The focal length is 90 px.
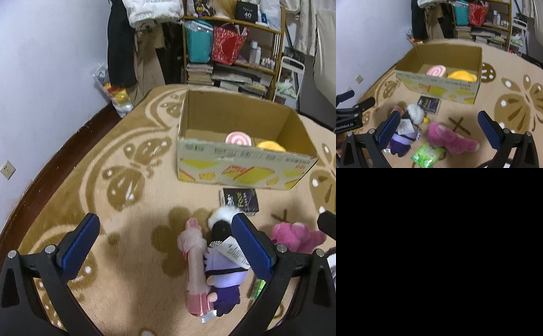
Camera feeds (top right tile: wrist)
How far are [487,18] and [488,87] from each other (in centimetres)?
106.8

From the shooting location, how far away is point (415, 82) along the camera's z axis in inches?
10.38

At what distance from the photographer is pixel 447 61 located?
1.135 ft

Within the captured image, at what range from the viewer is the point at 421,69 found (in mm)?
392

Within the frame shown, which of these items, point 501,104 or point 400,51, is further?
point 400,51

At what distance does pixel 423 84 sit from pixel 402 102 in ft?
0.395

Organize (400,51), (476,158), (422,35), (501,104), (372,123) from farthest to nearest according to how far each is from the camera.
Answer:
(400,51), (422,35), (372,123), (501,104), (476,158)

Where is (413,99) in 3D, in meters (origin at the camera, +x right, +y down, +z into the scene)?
(-0.093, 0.056, 0.311)

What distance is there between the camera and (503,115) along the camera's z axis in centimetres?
21.4

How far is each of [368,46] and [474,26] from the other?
130.9 centimetres

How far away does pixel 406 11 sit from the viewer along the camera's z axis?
0.922 metres

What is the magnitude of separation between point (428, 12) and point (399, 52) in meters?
0.689

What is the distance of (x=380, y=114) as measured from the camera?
28.2 centimetres

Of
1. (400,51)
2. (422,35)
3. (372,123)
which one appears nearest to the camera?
(372,123)

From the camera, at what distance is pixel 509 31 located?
26.02 inches

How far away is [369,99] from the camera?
13.6cm

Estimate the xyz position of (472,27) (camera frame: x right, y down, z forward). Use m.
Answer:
(0.405, -0.704, 0.947)

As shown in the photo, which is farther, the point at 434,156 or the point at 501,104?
the point at 501,104

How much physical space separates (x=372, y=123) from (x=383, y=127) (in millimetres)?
304

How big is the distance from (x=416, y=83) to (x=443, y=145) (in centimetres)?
18.9

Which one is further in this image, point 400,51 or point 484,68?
point 400,51

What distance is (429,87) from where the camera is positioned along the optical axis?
261 millimetres

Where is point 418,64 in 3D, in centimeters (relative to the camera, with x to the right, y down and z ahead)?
(-8.9, -8.1, 37.4)
